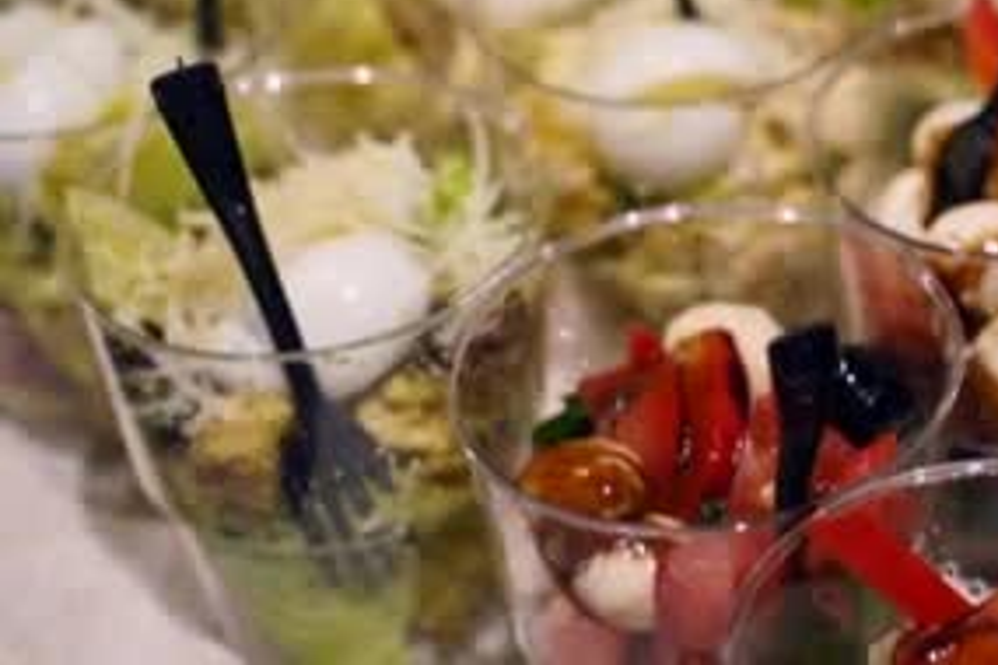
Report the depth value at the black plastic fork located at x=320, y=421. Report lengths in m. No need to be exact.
0.63
